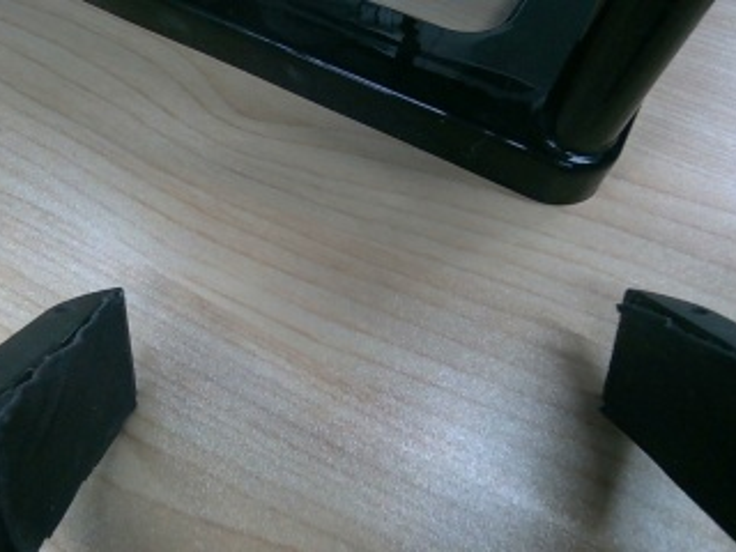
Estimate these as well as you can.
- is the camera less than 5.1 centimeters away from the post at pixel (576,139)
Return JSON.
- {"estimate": false}
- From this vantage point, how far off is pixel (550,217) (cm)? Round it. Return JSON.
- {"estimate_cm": 12}
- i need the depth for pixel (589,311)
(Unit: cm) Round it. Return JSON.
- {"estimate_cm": 11}
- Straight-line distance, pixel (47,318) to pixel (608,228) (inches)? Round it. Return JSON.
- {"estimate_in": 4}
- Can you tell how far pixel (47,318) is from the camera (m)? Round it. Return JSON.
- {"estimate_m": 0.07}
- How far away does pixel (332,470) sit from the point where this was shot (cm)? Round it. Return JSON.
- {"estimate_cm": 9}
